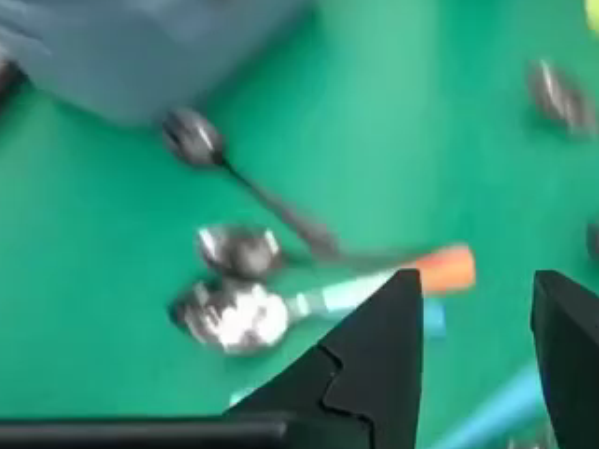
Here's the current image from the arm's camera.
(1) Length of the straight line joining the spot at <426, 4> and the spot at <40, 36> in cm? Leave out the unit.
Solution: 31.9
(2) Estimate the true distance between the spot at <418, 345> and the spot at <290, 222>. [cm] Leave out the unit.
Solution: 33.1
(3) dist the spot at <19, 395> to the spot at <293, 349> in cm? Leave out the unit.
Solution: 15.3
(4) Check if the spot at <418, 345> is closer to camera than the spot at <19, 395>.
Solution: Yes
